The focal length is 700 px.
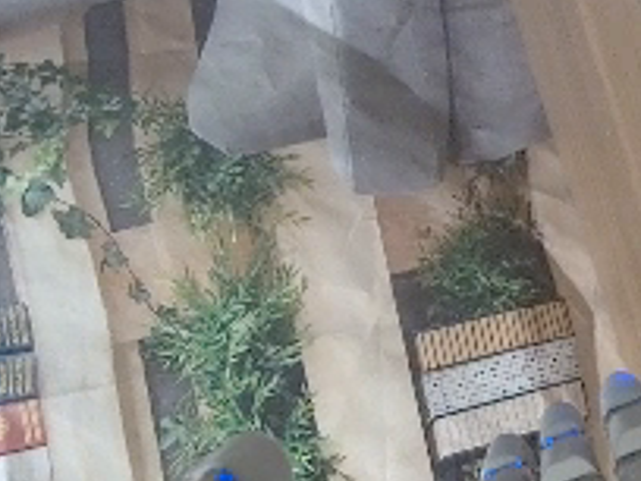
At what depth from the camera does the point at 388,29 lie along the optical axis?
616mm

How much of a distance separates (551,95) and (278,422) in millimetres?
300

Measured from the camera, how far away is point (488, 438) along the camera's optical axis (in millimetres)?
499

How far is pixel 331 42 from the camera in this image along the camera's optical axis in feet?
2.05

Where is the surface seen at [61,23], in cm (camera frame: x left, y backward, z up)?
(18.3, -66.2, 14.7)

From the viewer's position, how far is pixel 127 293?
57.6 cm

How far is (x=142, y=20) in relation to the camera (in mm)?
651

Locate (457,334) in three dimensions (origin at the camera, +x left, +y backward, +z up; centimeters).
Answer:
(-10.2, -51.9, -6.4)

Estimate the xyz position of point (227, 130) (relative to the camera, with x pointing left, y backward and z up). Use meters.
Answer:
(0.059, -0.585, 0.071)

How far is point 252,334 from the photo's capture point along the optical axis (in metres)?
0.55

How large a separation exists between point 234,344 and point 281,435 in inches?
2.76

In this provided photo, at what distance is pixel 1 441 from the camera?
22.40 inches

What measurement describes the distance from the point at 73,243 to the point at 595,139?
379mm

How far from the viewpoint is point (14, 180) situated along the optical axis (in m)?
0.60

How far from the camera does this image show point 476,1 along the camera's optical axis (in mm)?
600

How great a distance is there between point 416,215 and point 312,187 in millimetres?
78

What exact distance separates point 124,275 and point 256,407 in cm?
12.9

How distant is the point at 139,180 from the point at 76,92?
0.08 metres
